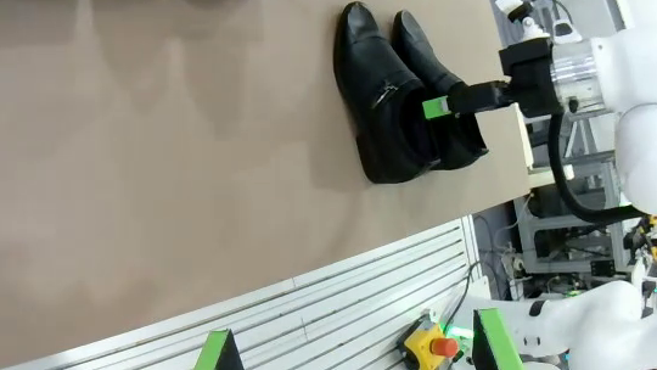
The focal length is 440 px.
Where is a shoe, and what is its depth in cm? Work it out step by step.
Position in the image: (385, 95)
Edge pixels: (345, 102), (418, 79)
Size in the image = sqrt((418 - 345)^2 + (102 - 79)^2) = 77 px
Actual size: about 10.7 cm
Distance = focal length * actual size / size in the image = 440 * 10.7 / 77 = 61.1 cm
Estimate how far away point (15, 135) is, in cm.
32.5
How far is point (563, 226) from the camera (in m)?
2.420
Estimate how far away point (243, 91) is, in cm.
50.1
